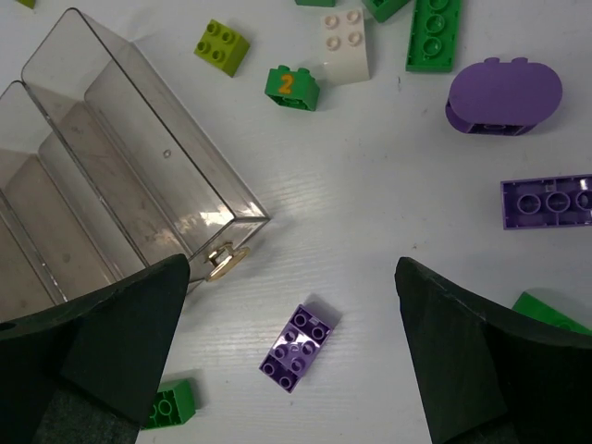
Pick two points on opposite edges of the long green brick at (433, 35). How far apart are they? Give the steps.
Actual size ≈ 3.2 cm
Edges: (411, 33), (457, 38)
Size in pixels = √((457 - 411)² + (38 - 33)²) = 46 px
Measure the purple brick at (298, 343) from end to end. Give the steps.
Actual size ≈ 6.3 cm
Edges: (275, 381), (316, 316)
Size in pixels = √((316 - 275)² + (381 - 316)²) = 77 px
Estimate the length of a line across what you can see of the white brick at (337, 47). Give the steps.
Actual size ≈ 3.2 cm
Edges: (321, 49), (365, 44)
Size in pixels = √((365 - 321)² + (49 - 44)²) = 44 px
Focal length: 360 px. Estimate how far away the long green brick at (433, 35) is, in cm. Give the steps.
Distance = focal length · actual size / size in pixels = 360 · 3.2 / 46 = 25.0 cm
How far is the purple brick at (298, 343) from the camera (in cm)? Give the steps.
Distance = focal length · actual size / size in pixels = 360 · 6.3 / 77 = 29.5 cm
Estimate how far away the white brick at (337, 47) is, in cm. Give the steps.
Distance = focal length · actual size / size in pixels = 360 · 3.2 / 44 = 26.2 cm
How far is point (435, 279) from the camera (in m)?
0.115
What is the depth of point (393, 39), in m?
0.273
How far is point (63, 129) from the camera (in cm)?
29.9
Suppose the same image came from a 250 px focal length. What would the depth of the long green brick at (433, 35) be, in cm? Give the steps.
Distance = focal length · actual size / size in pixels = 250 · 3.2 / 46 = 17.4 cm
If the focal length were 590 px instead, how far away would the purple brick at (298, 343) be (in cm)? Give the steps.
Distance = focal length · actual size / size in pixels = 590 · 6.3 / 77 = 48.3 cm
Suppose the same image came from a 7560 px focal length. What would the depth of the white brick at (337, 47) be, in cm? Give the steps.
Distance = focal length · actual size / size in pixels = 7560 · 3.2 / 44 = 549.8 cm
